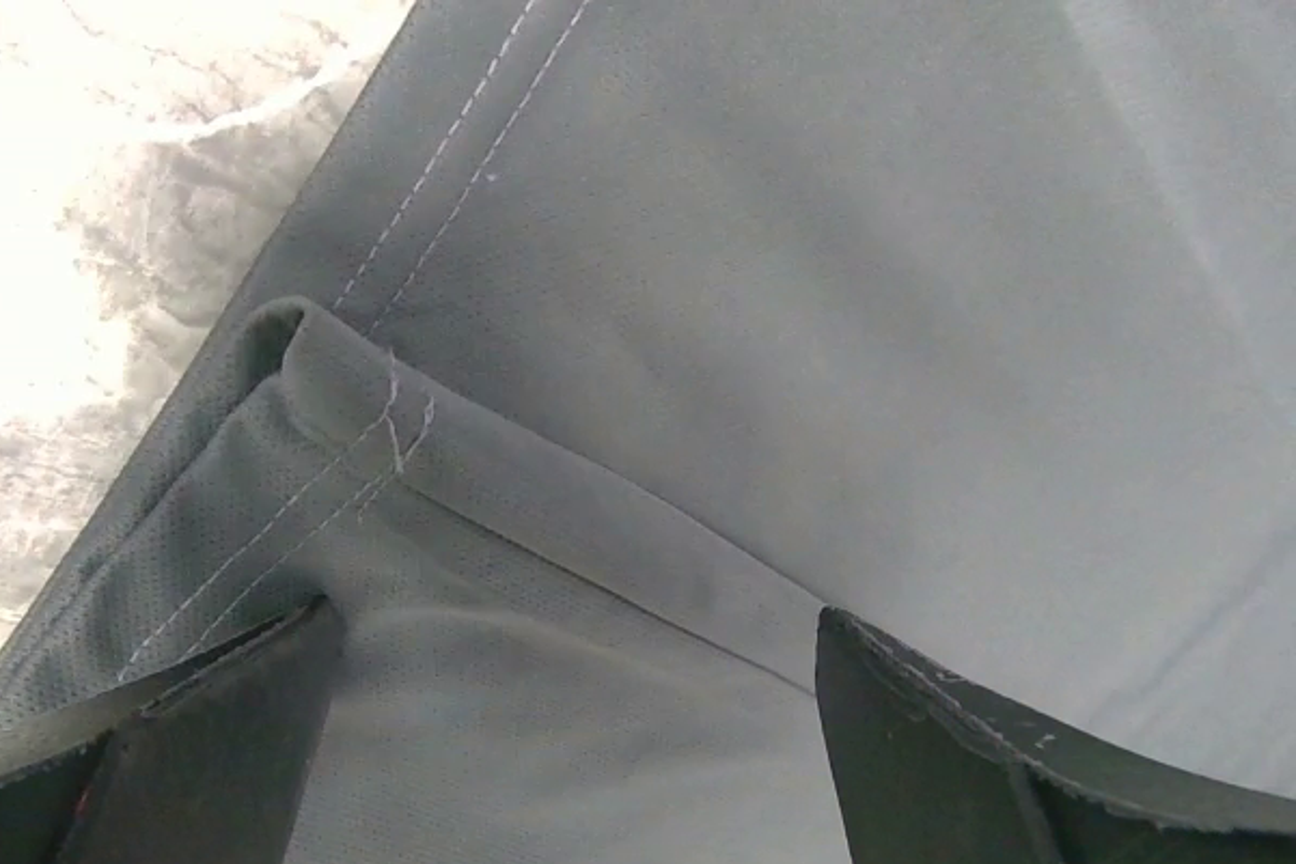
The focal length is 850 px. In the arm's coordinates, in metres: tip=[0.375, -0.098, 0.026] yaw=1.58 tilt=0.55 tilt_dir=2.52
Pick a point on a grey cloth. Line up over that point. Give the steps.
Grey cloth: at (723, 317)
Going straight down, the gripper lands at: (555, 599)
Offset right in the image ≈ 0.032 m
Offset up in the image ≈ 0.049 m
Image right, in the arm's axes = (cos(yaw), sin(yaw)) = (cos(1.58), sin(1.58)) = (-0.009, 1.000)
Image up, in the arm's axes = (-sin(yaw), cos(yaw)) = (-1.000, -0.009)
Move = offset right × image right + offset up × image up = 0.032 × (-0.009, 1.000) + 0.049 × (-1.000, -0.009) = (-0.049, 0.032) m
Goal = tip + move = (0.375, -0.098) + (-0.049, 0.032) = (0.326, -0.066) m
Length of the move = √((-0.049)² + 0.032²) = 0.059 m
Already lined up (within 0.02 m)? 0.059 ≥ 0.02, so no
